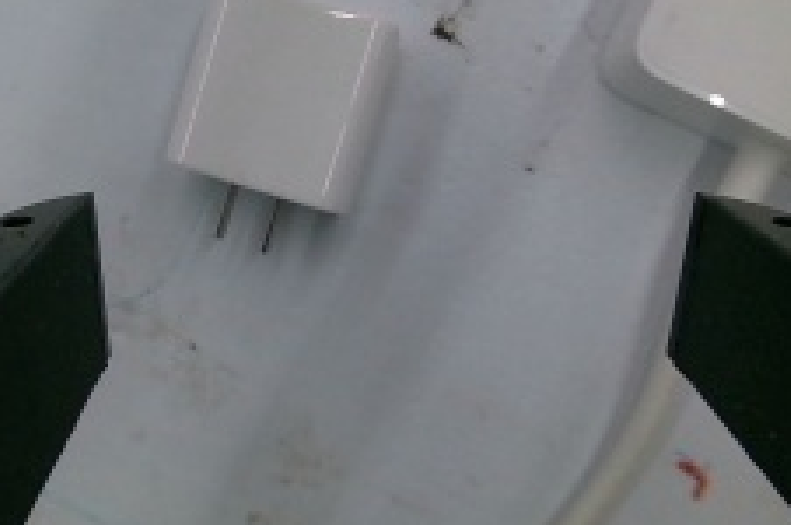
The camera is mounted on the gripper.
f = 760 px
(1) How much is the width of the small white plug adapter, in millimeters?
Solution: 50 mm
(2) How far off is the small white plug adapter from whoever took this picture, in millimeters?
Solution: 197 mm
